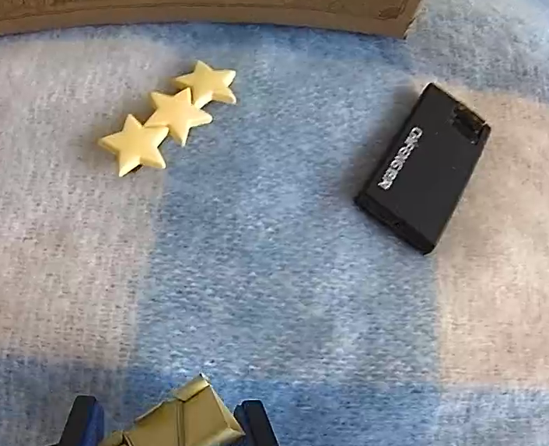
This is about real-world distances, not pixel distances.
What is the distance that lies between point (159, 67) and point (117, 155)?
0.046 meters

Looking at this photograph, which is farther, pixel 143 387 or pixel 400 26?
pixel 400 26

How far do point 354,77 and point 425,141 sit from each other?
3.9 centimetres

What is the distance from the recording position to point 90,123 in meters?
0.159

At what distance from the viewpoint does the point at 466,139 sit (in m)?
0.179

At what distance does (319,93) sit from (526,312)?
0.113 metres

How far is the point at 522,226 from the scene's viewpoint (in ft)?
0.577

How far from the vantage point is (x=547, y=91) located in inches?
8.01

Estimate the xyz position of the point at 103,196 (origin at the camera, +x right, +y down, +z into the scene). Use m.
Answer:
(-0.055, -0.010, 0.151)

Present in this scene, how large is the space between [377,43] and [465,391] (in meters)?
0.143

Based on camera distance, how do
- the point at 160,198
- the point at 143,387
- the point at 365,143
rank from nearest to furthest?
the point at 143,387
the point at 160,198
the point at 365,143

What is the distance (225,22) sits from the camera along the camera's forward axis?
189mm

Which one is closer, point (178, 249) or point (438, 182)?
point (178, 249)

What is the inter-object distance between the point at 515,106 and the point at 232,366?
17.0 cm

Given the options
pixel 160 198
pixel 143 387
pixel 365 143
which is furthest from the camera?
pixel 365 143

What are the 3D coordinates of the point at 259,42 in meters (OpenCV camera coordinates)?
(-0.003, -0.073, 0.186)

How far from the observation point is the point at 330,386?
0.140 meters

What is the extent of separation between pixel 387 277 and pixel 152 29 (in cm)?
13.1

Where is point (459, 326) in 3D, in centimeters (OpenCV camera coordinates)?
(6.6, 3.3, 15.5)

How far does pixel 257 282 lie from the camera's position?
0.149 meters

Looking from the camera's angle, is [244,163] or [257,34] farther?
[257,34]

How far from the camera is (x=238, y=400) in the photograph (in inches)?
5.28

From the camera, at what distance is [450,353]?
0.495 ft
